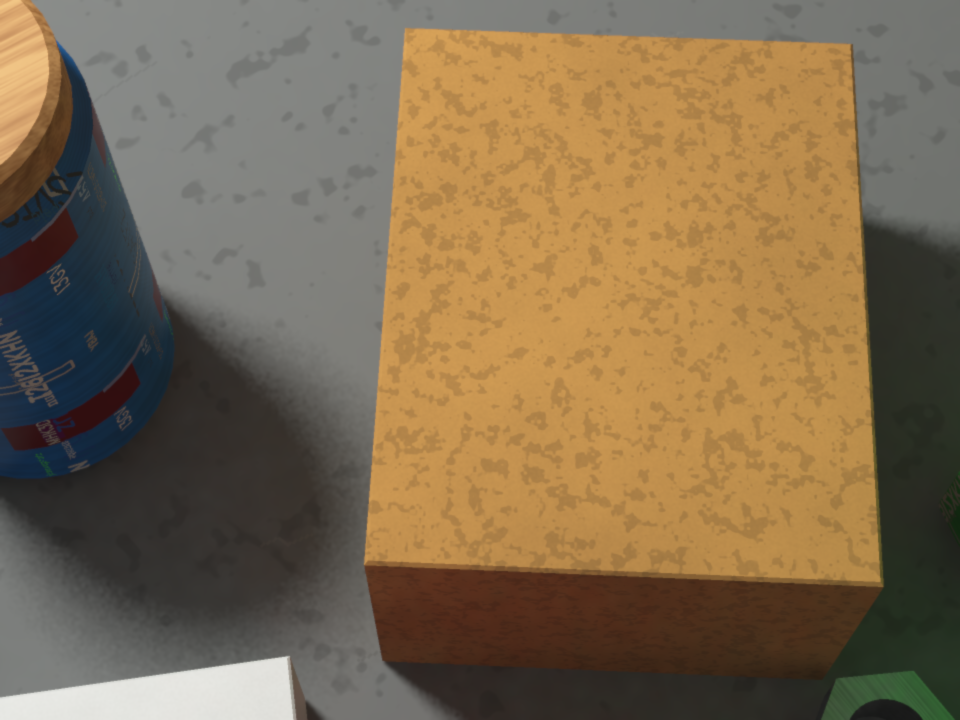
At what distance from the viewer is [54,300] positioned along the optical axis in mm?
379

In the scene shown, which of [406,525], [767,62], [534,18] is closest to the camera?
[406,525]

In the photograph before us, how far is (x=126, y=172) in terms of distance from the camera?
1.624 ft

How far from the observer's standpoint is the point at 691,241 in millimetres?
399

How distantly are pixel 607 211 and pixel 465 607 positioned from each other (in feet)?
0.314

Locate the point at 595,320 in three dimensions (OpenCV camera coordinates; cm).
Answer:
(2.6, -0.9, 39.1)

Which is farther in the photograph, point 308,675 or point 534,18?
point 534,18

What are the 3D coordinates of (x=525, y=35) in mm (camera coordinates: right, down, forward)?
(11, -78, 424)

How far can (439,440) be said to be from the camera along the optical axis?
1.241 feet

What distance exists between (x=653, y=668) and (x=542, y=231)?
0.112 meters

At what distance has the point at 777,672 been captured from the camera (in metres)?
0.427

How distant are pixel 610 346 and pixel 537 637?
2.86 inches

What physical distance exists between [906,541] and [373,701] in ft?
0.463

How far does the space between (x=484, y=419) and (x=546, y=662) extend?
0.079 m

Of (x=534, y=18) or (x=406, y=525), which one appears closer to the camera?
(x=406, y=525)

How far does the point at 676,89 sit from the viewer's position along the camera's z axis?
1.368ft

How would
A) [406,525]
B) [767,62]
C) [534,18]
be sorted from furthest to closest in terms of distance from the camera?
[534,18]
[767,62]
[406,525]

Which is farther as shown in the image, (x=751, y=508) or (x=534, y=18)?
(x=534, y=18)

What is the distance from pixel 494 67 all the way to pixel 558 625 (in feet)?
0.436

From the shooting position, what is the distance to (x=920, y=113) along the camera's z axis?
19.80 inches

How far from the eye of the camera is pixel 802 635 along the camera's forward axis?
1.306 feet

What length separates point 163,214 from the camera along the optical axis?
489 millimetres

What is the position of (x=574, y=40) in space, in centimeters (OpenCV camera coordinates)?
(2.3, -7.7, 42.3)
